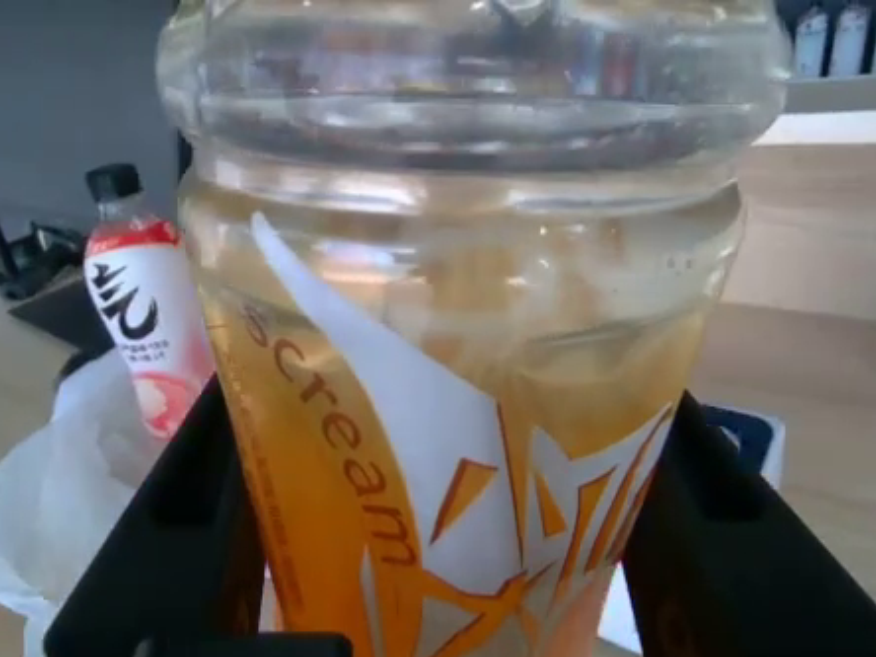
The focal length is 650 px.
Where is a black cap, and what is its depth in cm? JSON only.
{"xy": [111, 180], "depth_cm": 35.7}
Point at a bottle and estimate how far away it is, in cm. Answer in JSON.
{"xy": [139, 279], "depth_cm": 35.5}
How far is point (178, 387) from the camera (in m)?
0.384
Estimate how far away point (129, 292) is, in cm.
35.3
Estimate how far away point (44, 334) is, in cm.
66.3
